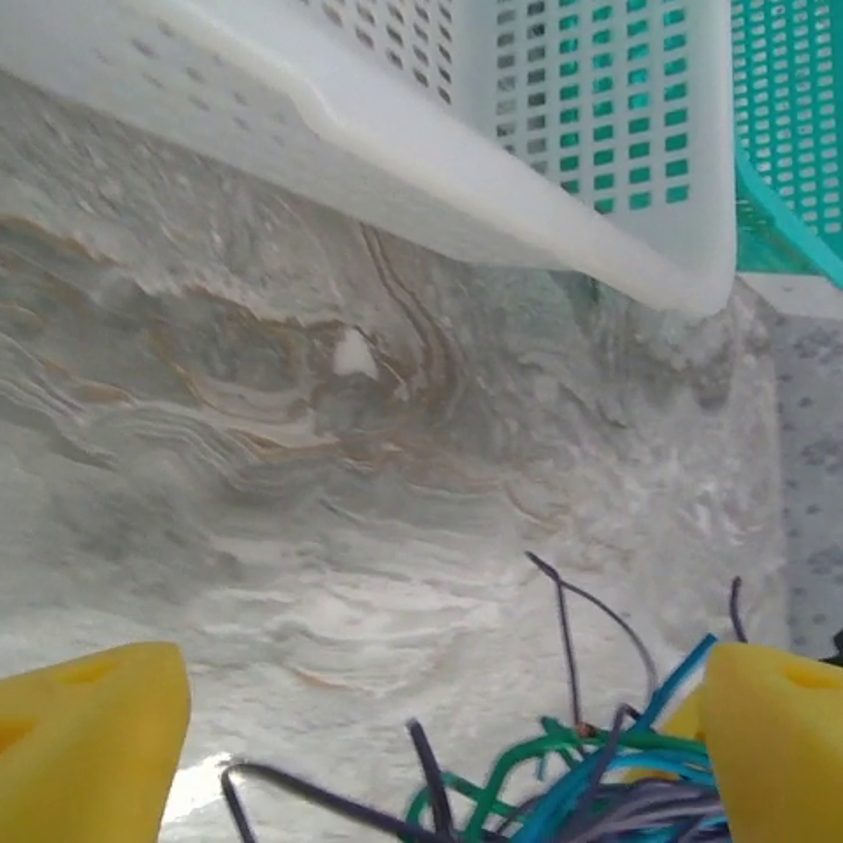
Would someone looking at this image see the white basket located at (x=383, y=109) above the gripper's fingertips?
yes
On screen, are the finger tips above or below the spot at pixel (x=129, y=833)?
above
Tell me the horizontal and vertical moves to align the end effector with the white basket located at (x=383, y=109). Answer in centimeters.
1.0 centimetres left, then 6.9 centimetres up
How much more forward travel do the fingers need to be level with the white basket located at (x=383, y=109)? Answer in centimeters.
5.8 centimetres
